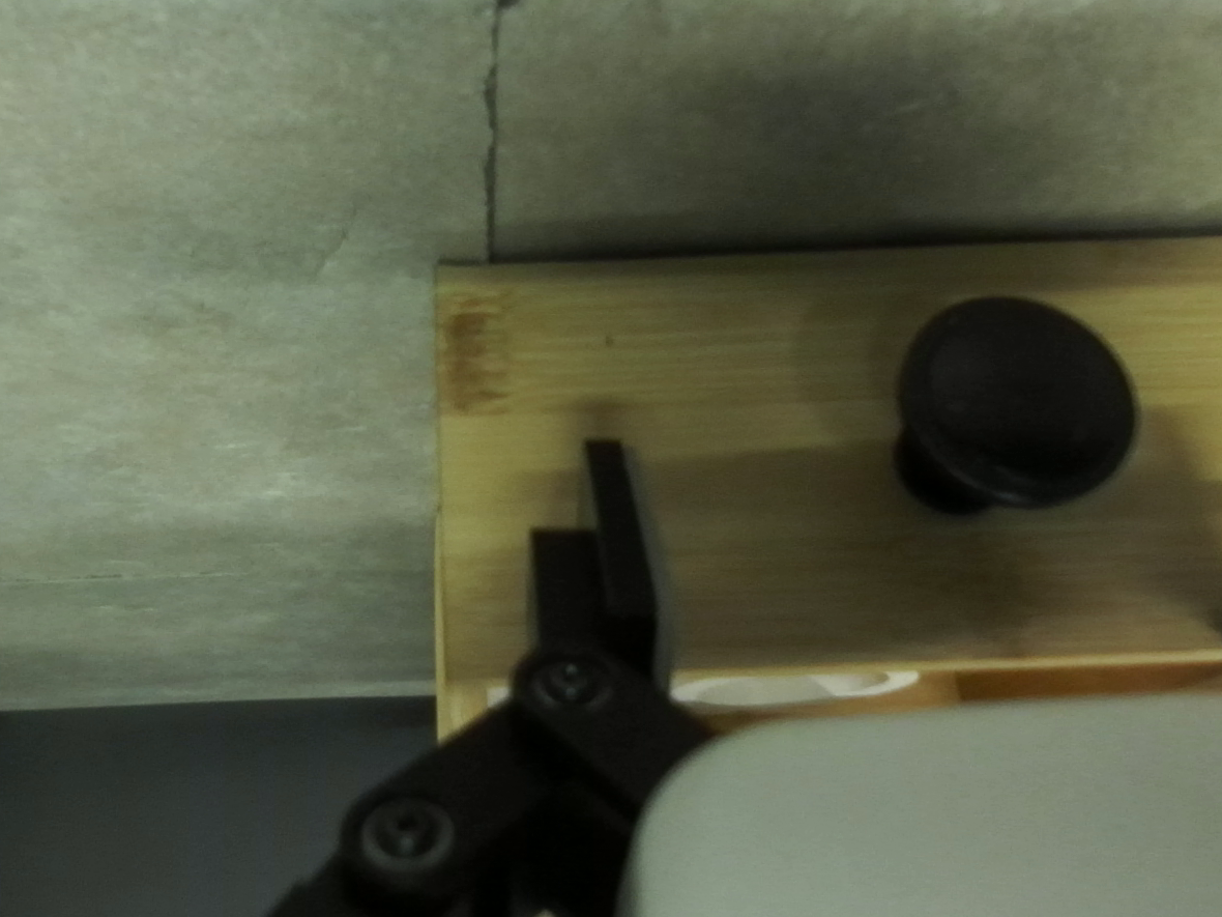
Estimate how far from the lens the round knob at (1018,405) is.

15.4 cm

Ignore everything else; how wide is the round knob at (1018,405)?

3.2 cm

